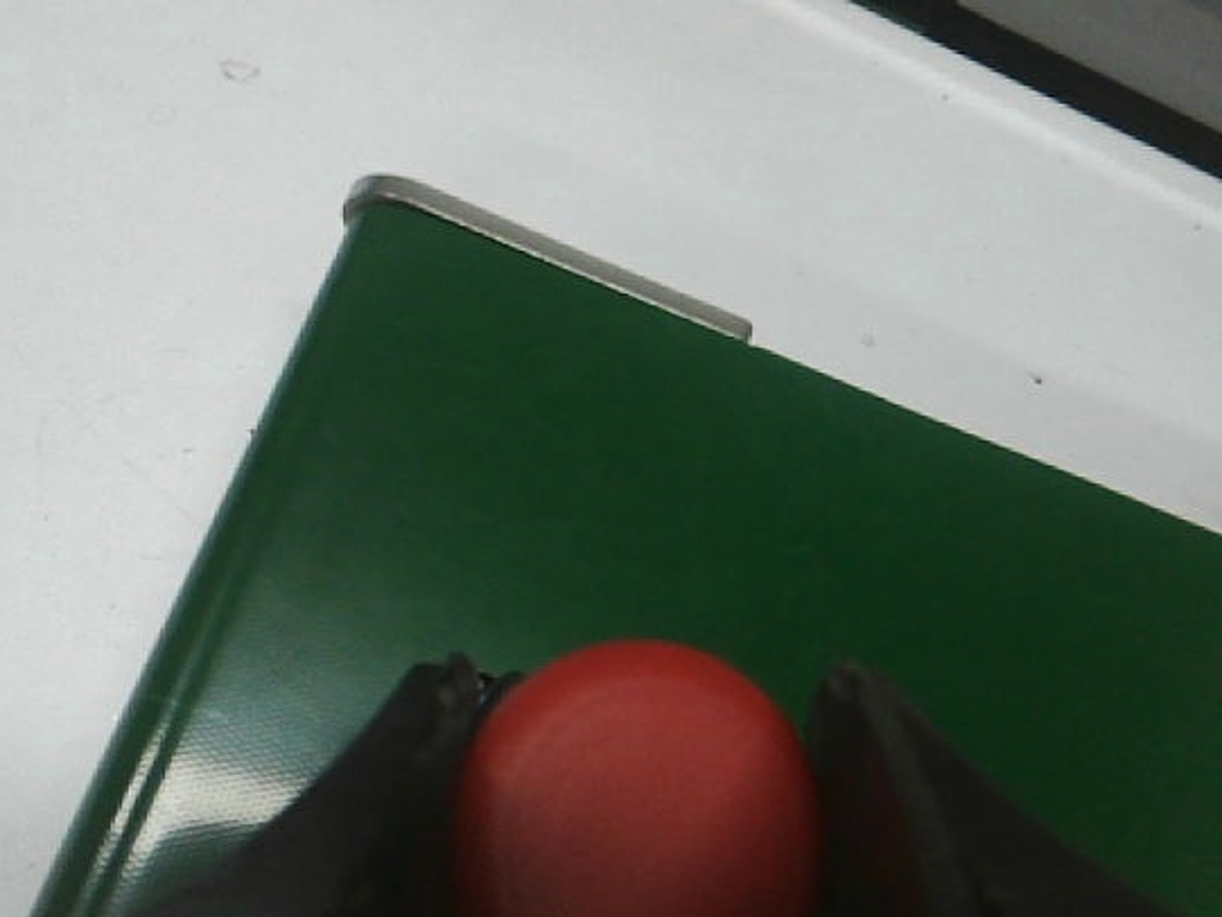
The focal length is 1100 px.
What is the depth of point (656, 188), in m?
0.310
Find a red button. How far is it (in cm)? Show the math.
Position in the image: (635, 818)
Opposite edges: (455, 854), (818, 854)
Size in pixels = 818 - 455 = 363 px
Actual size ≈ 3.6 cm
Distance = focal length × actual size / size in pixels = 1100 × 3.6 / 363 = 10.9 cm
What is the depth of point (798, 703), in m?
0.199
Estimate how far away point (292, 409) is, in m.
0.191
